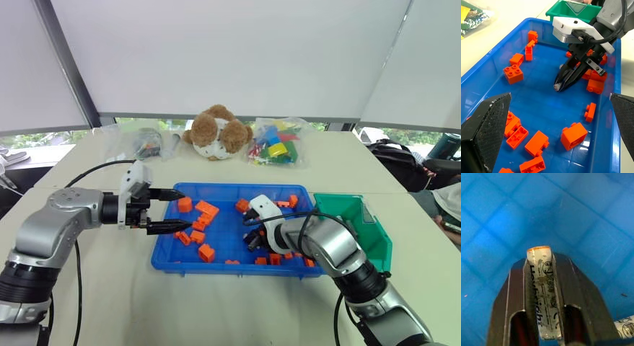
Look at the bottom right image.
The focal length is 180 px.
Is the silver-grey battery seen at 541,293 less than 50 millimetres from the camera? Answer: No
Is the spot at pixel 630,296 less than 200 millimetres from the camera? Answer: Yes
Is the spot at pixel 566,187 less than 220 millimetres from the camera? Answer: Yes
